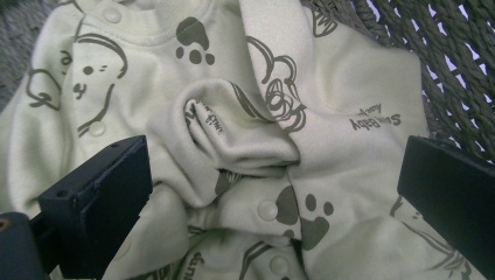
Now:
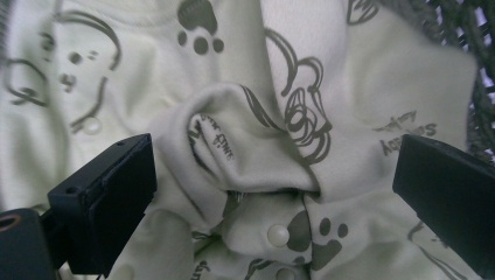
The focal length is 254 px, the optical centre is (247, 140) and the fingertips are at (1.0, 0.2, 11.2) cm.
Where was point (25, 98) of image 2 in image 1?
[40, 101]
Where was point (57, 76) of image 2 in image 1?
[71, 86]
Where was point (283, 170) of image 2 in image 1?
[267, 141]
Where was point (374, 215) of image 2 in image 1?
[356, 195]
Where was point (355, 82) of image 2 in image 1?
[325, 81]
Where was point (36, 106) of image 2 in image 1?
[50, 109]
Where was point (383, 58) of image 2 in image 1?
[345, 60]
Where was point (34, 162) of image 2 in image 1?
[41, 160]
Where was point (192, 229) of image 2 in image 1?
[187, 216]
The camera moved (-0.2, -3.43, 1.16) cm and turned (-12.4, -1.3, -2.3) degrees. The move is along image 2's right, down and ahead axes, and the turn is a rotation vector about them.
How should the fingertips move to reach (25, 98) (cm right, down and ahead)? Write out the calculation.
In image 1: (40, 101)
Lens distortion: small
Without the rotation = (40, 101) rotated by (12.4, 1.3, 2.3) degrees = (40, 34)
Disparity in y = 34 - 98 = -64 px
Pixels from centre = 34 - 140 = -106 px
Depth = (focal length * move down - pixels from centre * move ahead) / disparity = (254 * (-3.43) - (-106) * 1.16) / (-64) = (-871.22 - (-122.96)) / (-64) = -748.26 / (-64) = 11.7 cm
Right of the camera: about -10.4 cm
Down from the camera: about -1.9 cm
Offset = (right, down, depth) - fingertips = (-10.4, -1.9, 11.7) - (1.0, 0.2, 11.2) = (-11.4, -2.1, 0.5) cm
Between the fingers? no
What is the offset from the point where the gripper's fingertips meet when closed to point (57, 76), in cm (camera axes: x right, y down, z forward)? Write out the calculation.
In image 1: (71, 86)
Lens distortion: small
Without the rotation = (71, 86) rotated by (12.4, 1.3, 2.3) degrees = (70, 19)
Disparity in y = 19 - 76 = -57 px
Pixels from centre = 19 - 140 = -121 px
Depth = (focal length * move down - pixels from centre * move ahead) / disparity = (254 * (-3.43) - (-121) * 1.16) / (-57) = (-871.22 - (-140.36)) / (-57) = -730.86 / (-57) = 12.8 cm
Right of the camera = (x - centre x) * depth / focal length = (57 - 247) * 12.8 / 254 = -9.6 cm
Down from the camera = (y - centre y) * depth / focal length = (76 - 140) * 12.8 / 254 = -3.2 cm
Offset = (right, down, depth) - fingertips = (-9.6, -3.2, 12.8) - (1.0, 0.2, 11.2) = (-10.6, -3.4, 1.6) cm
Between the fingers? no
